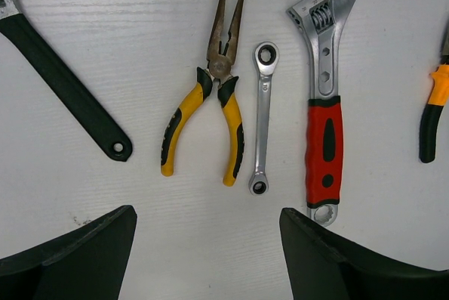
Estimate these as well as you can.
To be placed on the black handle at (96, 121), does the red-handled adjustable wrench at (321, 15) have to go down or up in the frame?
[A] down
[B] up
[A]
To bring the black handle at (96, 121) to the red-handled adjustable wrench at (321, 15), should the robot move it toward the left or the right side of the image?
[A] right
[B] left
[A]
The silver spanner at (267, 54) to the left of the fingertips?
[A] Yes
[B] No
[B]
